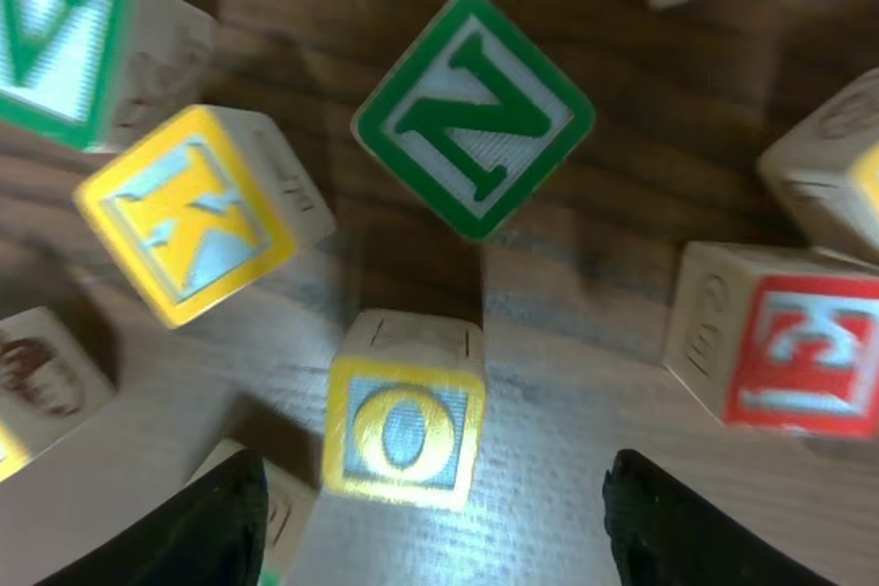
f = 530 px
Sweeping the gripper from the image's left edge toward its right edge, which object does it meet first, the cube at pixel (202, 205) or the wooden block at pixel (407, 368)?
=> The cube.
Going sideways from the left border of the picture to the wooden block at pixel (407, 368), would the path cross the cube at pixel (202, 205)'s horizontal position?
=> Yes.
